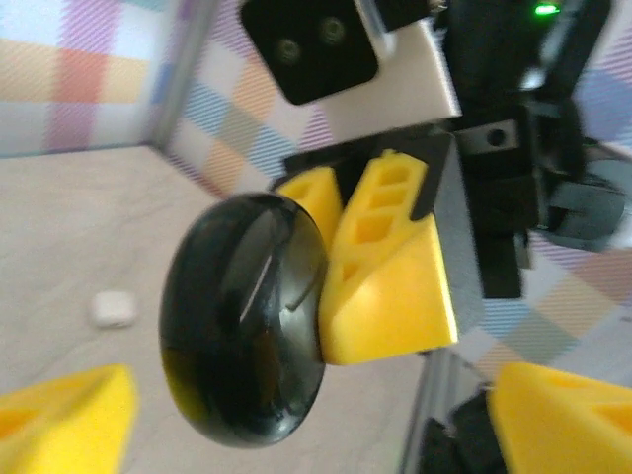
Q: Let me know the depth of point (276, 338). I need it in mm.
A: 72
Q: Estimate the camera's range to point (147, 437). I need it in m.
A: 0.366
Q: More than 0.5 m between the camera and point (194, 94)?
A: Yes.
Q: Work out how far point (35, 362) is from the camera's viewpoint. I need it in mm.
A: 370
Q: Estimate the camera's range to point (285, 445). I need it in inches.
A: 16.8
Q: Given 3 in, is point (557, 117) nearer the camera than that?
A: No.
